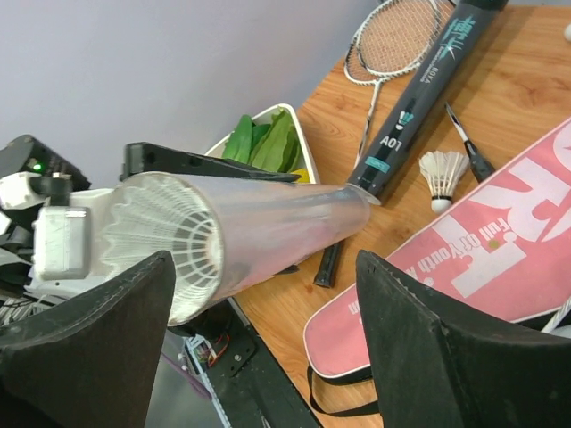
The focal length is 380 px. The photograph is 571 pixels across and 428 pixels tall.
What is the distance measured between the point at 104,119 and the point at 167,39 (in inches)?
7.61

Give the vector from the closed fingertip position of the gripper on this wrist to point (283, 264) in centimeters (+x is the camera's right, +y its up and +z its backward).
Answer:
(1.2, -1.2, -7.5)

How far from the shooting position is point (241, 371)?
619mm

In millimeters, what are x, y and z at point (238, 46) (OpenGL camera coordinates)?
(-98, 348, -788)

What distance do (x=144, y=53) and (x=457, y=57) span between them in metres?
0.540

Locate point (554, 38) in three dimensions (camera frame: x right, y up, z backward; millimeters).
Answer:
(401, 262, -586)

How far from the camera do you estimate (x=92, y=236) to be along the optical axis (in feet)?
0.718

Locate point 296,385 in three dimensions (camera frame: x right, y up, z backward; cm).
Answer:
(1.6, -25.0, -55.9)

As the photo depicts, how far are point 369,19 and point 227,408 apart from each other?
829 millimetres

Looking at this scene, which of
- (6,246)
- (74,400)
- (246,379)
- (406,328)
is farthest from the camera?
(246,379)

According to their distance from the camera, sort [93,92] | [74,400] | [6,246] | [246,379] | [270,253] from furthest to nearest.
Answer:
[93,92]
[246,379]
[6,246]
[270,253]
[74,400]

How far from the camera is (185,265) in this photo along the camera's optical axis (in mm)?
169

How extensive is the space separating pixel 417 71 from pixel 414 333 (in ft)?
1.983

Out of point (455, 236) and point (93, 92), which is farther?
point (93, 92)

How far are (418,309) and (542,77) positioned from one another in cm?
63.0

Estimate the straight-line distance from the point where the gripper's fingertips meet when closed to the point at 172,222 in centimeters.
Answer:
4.3

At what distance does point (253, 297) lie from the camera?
0.686 meters

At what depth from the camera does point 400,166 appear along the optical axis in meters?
0.590

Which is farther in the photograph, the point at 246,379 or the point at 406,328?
the point at 246,379

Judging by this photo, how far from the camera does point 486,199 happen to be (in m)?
0.493

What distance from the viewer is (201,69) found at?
0.771m

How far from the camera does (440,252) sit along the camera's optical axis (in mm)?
490

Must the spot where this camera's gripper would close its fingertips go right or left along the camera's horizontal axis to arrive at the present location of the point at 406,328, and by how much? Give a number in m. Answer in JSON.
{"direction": "right", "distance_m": 0.043}

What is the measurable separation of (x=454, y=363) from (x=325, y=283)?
0.531 m

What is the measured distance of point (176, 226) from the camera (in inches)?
6.64

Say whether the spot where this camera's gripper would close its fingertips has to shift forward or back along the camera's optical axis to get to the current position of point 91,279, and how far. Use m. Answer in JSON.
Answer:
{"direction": "forward", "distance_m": 0.079}
